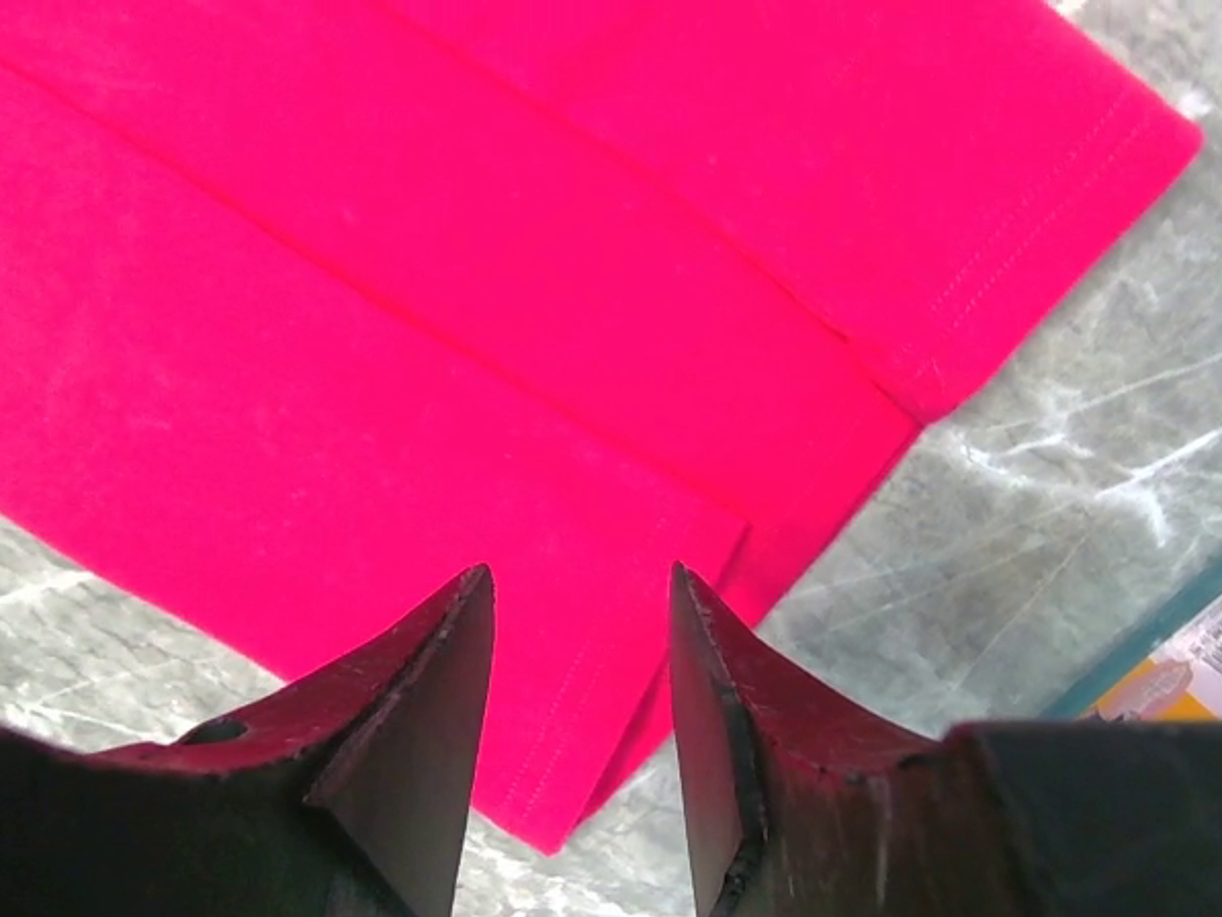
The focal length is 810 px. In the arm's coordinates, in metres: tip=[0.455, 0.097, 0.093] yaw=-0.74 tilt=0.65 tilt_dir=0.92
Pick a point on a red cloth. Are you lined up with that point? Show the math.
Red cloth: pixel (340, 301)
Where the gripper would land if it went straight down: (606, 493)
Error right in the image ≈ -0.071 m
Error up in the image ≈ 0.051 m
Image right, in the arm's axes = (cos(yaw), sin(yaw)) = (cos(-0.74), sin(-0.74)) = (0.738, -0.674)
Image up, in the arm's axes = (-sin(yaw), cos(yaw)) = (0.674, 0.738)
Move = error right * image right + error up * image up = -0.071 * (0.738, -0.674) + 0.051 * (0.674, 0.738) = (-0.018, 0.085) m
Goal = tip + move = (0.455, 0.097) + (-0.018, 0.085) = (0.437, 0.182) m
Distance to move = sqrt((-0.018)^2 + 0.085^2) = 0.087 m
Lined up (within 0.02 m)? 0.087 >= 0.02, so no
